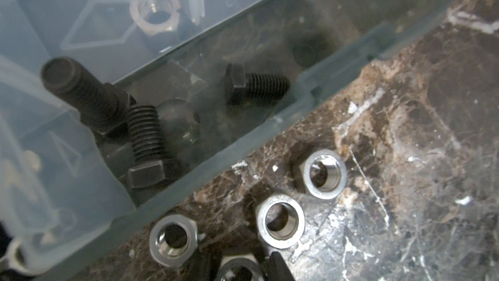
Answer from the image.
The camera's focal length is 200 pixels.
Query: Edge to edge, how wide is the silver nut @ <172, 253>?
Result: 22 millimeters.
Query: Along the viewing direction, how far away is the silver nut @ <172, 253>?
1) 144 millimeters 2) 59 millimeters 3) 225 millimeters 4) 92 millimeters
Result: 4
